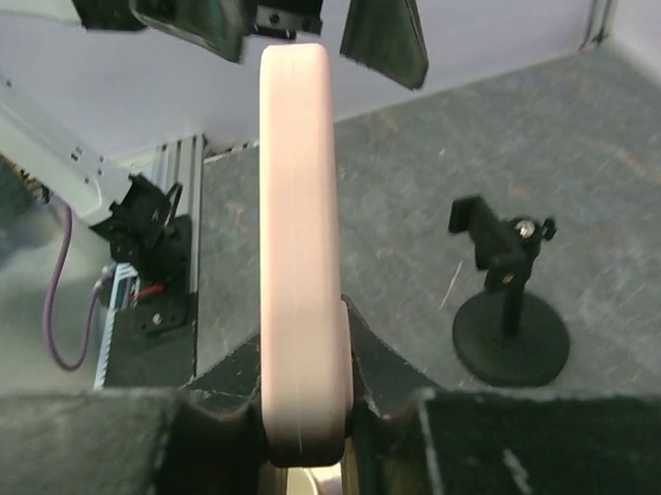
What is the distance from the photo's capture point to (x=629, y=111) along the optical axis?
2.129 ft

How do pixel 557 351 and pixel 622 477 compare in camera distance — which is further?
pixel 557 351

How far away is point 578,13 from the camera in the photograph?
31.11 inches

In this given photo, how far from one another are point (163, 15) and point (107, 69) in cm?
63.4

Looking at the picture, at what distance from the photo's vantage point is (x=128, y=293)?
0.63 metres

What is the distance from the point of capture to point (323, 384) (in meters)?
0.07

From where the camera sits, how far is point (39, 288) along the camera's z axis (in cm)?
67.9

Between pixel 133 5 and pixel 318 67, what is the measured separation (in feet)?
0.57

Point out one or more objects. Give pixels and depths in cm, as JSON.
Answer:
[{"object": "phone stand", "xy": [510, 308], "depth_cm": 43.2}]

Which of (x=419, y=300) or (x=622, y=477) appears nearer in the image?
(x=622, y=477)

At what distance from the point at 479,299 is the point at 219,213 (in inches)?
15.72

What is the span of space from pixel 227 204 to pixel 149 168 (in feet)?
0.68

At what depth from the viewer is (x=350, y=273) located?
1.893ft

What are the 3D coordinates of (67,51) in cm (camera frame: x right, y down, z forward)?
(-40.9, -30.6, 70.2)

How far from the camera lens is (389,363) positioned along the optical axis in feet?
0.30

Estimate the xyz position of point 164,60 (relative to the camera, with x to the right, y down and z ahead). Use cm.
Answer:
(-26.9, -30.4, 73.9)

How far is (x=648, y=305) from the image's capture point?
0.47m

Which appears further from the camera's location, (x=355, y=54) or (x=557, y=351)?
(x=557, y=351)
